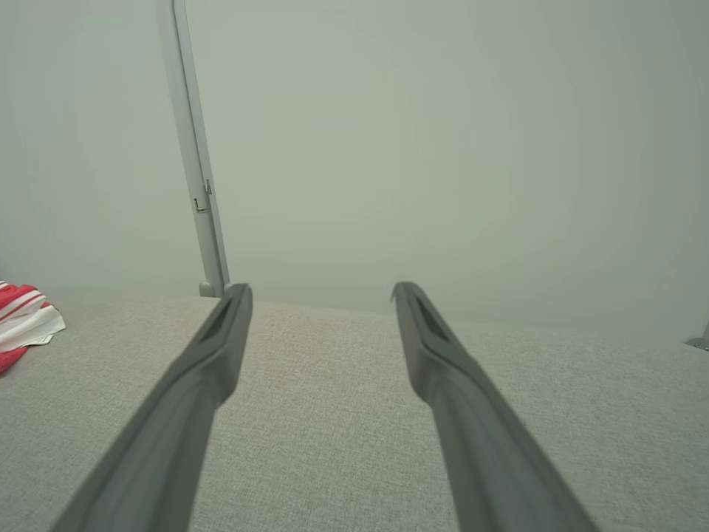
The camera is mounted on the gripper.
estimated depth of pixel (x=224, y=112) ... 26.7 inches
range to pixel (x=512, y=273) ... 25.7 inches
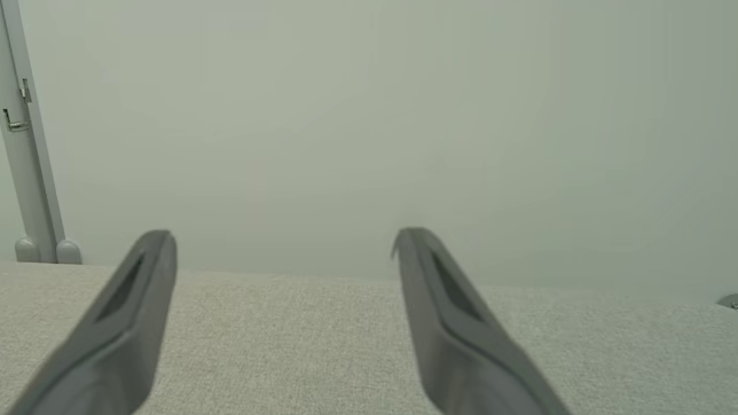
estimated depth of pixel (x=697, y=200) ... 26.6 inches
range to pixel (x=237, y=384) ... 12.9 inches
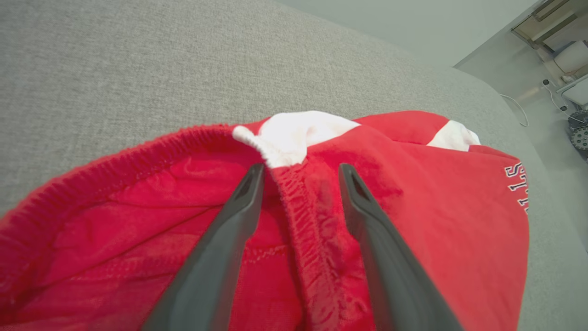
estimated depth of the white panel seen at (x=298, y=133) ... 4.7 inches
range to pixel (x=161, y=24) ... 5.6 inches
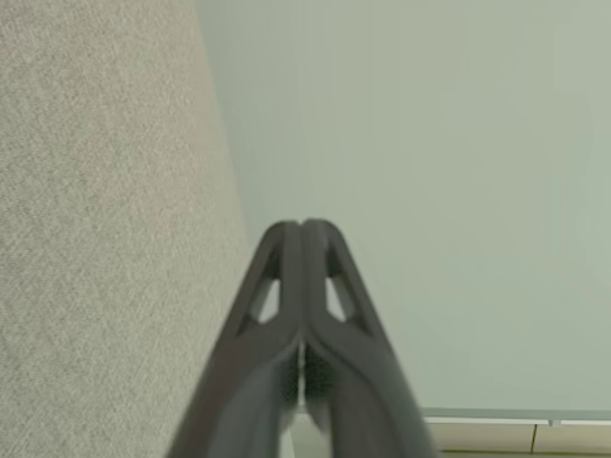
estimated depth of pixel (x=461, y=302) ... 34.3 inches
range to pixel (x=271, y=46) ... 27.7 inches
